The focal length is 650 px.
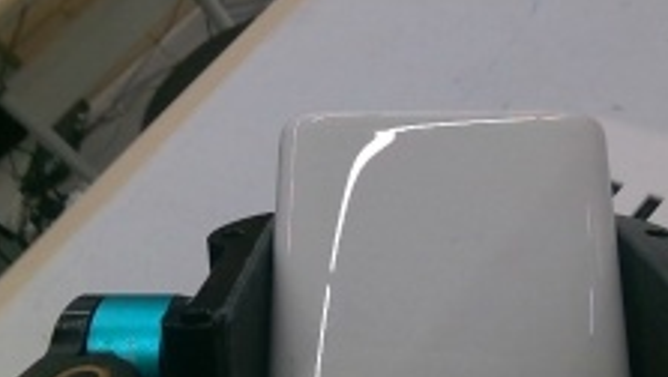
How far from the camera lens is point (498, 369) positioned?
70 mm

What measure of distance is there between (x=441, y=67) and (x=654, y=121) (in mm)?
123

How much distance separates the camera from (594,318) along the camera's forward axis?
0.235ft

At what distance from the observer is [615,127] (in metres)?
0.216

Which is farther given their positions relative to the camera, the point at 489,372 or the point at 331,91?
the point at 331,91

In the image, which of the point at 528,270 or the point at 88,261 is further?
the point at 88,261

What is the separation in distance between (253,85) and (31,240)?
5.780 feet

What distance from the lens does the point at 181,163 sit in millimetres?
416

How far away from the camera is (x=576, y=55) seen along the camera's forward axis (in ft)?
0.978

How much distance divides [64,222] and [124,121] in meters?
1.849

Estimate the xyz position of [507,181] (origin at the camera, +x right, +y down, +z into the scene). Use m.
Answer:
(0.021, -0.001, 0.079)

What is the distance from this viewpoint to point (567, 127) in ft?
0.267

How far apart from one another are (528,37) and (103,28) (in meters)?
1.707

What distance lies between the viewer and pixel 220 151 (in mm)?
401

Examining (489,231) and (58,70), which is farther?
(58,70)

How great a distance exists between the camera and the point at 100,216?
0.422 m

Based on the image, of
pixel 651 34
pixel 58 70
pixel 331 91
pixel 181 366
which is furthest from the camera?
pixel 58 70

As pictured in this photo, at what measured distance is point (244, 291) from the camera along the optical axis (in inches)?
2.74

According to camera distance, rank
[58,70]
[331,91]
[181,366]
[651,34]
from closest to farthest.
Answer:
[181,366] < [651,34] < [331,91] < [58,70]

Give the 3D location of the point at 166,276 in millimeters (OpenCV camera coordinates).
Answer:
(-87, 47, 343)

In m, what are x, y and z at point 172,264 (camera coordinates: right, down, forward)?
(-0.084, 0.041, 0.347)

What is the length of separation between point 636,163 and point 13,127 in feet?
8.905

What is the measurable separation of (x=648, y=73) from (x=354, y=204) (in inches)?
9.18
